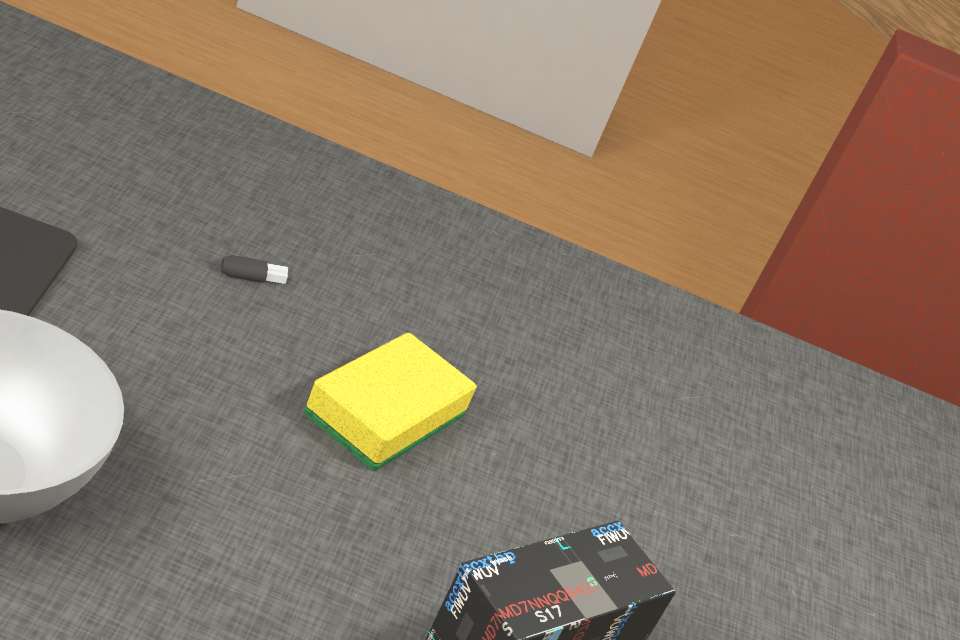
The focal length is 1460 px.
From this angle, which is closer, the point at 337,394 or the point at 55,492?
the point at 55,492

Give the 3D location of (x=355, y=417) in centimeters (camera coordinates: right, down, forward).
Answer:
(-7.8, 6.1, 92.1)

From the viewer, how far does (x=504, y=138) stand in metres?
3.09

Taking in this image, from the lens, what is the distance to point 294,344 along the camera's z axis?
100.2cm

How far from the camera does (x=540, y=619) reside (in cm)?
78.0

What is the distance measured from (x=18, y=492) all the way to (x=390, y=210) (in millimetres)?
496

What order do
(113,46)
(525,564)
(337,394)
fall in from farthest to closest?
(113,46) > (337,394) > (525,564)

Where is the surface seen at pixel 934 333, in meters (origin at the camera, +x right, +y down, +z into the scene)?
(0.585, 0.017, 1.881)

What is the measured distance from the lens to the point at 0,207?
1.00 m

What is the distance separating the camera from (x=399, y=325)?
105.9cm

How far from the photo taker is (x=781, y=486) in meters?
1.06

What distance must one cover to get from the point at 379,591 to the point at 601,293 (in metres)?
0.41

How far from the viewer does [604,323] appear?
1.15 m

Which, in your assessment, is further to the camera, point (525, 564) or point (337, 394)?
point (337, 394)

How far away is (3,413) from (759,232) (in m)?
2.47

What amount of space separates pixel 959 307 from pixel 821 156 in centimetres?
176.2

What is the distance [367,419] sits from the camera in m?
0.92
